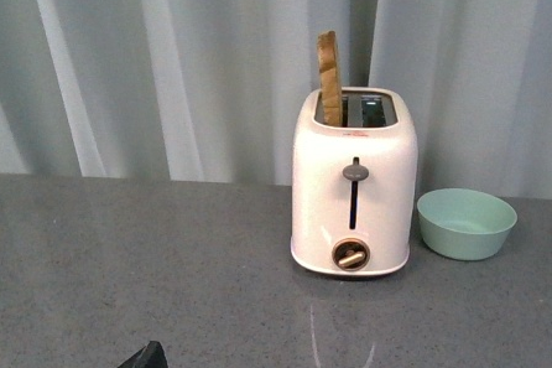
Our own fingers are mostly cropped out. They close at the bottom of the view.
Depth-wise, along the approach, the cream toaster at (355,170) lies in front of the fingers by 35.4 cm.
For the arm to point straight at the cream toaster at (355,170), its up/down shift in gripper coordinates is 8.7 cm down.
